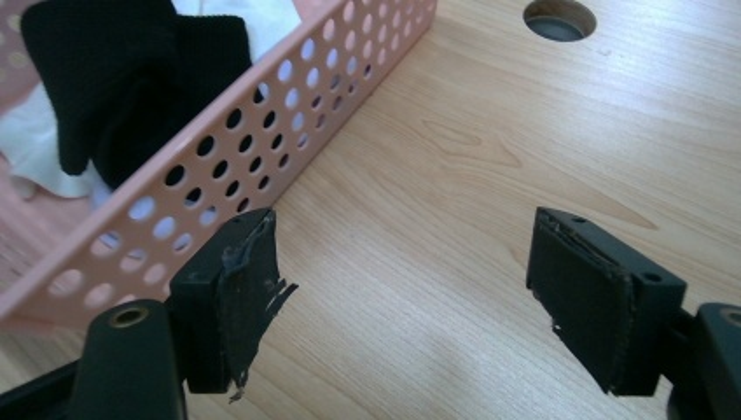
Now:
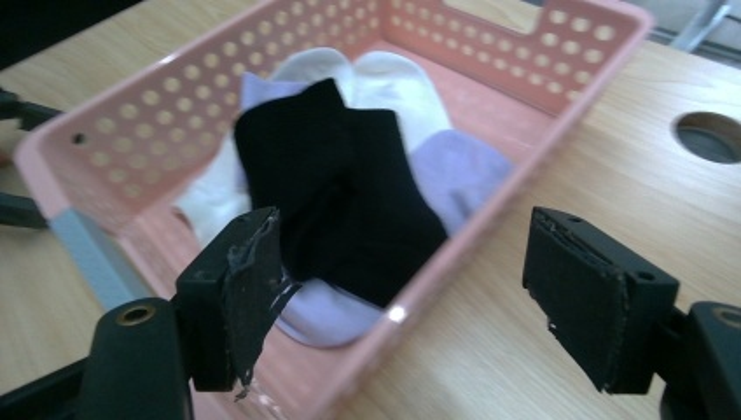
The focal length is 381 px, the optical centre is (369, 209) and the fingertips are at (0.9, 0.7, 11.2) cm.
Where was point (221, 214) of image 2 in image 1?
[41, 140]
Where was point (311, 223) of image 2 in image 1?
[119, 121]
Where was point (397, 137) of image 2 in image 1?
[244, 44]
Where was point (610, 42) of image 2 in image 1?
out of view
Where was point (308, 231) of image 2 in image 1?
[116, 132]
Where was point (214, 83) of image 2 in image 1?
out of view
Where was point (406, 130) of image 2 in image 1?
[254, 37]
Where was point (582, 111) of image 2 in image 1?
out of view
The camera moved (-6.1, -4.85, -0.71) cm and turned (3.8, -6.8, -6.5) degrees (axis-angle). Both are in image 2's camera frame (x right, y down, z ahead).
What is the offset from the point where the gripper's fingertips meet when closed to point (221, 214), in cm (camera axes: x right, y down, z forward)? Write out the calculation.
In image 1: (41, 140)
Lens distortion: small
With the camera's turn undone = (41, 140) rotated by (-3.8, 6.8, 6.5) degrees = (123, 140)
Shift in x = 123 - 221 = -98 px
Pixels from centre = 123 - 369 = -246 px
Depth = (focal length · move right - pixels from centre · move ahead) / shift = (381 · (-6.1) - (-246) · (-0.71)) / (-98) = (-2324.1 - 174.66) / (-98) = -2498.76 / (-98) = 25.5 cm
Right of the camera = (x - centre x) · depth / focal length = (221 - 369) · 25.5 / 381 = -9.9 cm
Down from the camera = (y - centre y) · depth / focal length = (214 - 209) · 25.5 / 381 = 0.3 cm
Offset = (right, down, depth) - fingertips = (-9.9, 0.3, 25.5) - (0.9, 0.7, 11.2) = (-10.8, -0.4, 14.3) cm
Would closing now pinch that exact spot? no
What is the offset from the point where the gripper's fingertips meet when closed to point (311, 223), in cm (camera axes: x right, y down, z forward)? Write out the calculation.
In image 1: (119, 121)
Lens distortion: small
With the camera's turn undone = (119, 121) rotated by (-3.8, 6.8, 6.5) degrees = (191, 129)
Shift in x = 191 - 311 = -120 px
Pixels from centre = 191 - 369 = -178 px
Depth = (focal length · move right - pixels from centre · move ahead) / shift = (381 · (-6.1) - (-178) · (-0.71)) / (-120) = (-2324.1 - 126.38) / (-120) = -2450.48 / (-120) = 20.4 cm
Right of the camera = (x - centre x) · depth / focal length = (311 - 369) · 20.4 / 381 = -3.1 cm
Down from the camera = (y - centre y) · depth / focal length = (223 - 209) · 20.4 / 381 = 0.7 cm
Offset = (right, down, depth) - fingertips = (-3.1, 0.7, 20.4) - (0.9, 0.7, 11.2) = (-4.0, 0.0, 9.2) cm
Would closing now pinch that exact spot? no
